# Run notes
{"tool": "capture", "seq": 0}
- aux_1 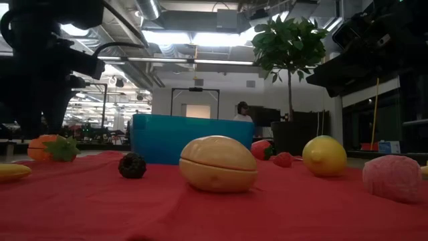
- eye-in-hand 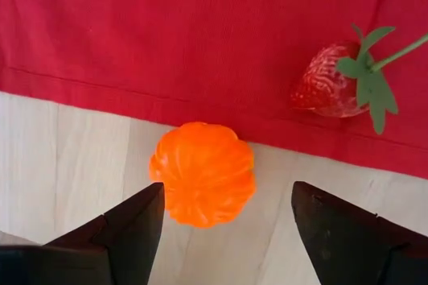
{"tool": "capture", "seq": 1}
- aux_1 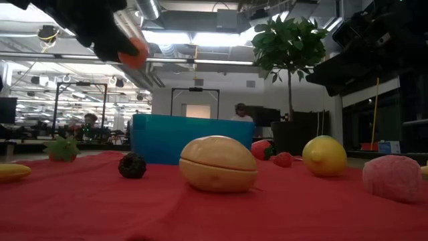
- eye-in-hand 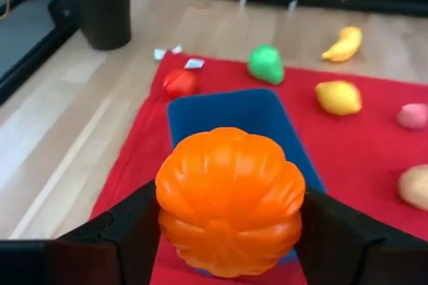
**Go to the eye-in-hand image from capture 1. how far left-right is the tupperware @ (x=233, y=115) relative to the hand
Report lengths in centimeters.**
3.4 right

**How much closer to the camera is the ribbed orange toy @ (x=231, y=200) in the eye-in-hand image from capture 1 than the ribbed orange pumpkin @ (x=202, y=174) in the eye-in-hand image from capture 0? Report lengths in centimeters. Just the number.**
3.3

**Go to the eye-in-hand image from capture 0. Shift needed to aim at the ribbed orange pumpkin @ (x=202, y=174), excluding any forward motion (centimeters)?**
0.8 left; 0.7 up

